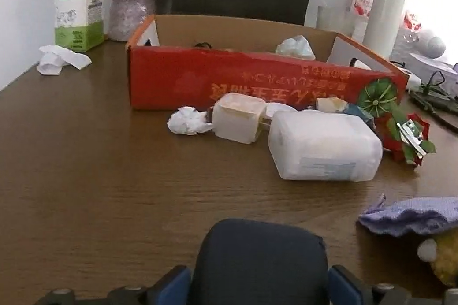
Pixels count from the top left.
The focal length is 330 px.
(1) What would you say the width of the crumpled tissue is?
A. 15 mm
B. 27 mm
Solution: B
(2) The cream tub is how far from the camera?
A. 289 mm
B. 476 mm
Solution: A
(3) Identify whichever of the white flask and the purple bag lies farther from the camera.
A. the white flask
B. the purple bag
Solution: A
(4) Estimate the distance between the camera and the white packet.
A. 254 mm
B. 409 mm
Solution: A
(5) Tell me the distance from the camera to the crumpled tissue.
A. 179 mm
B. 291 mm
Solution: B
(6) How much jaw opening does the cream tub require?
A. 45 mm
B. 29 mm
Solution: A
(7) I need to know which of the red cardboard box and the dark navy pouch is farther from the camera.
A. the red cardboard box
B. the dark navy pouch
Solution: A
